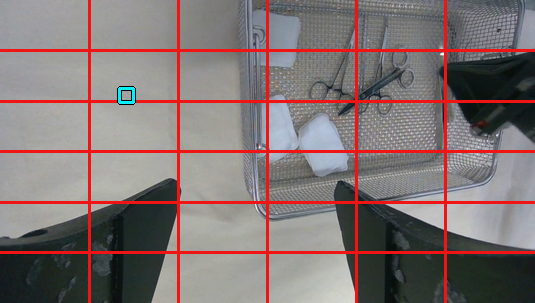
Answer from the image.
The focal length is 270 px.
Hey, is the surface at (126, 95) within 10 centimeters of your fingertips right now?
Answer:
No.
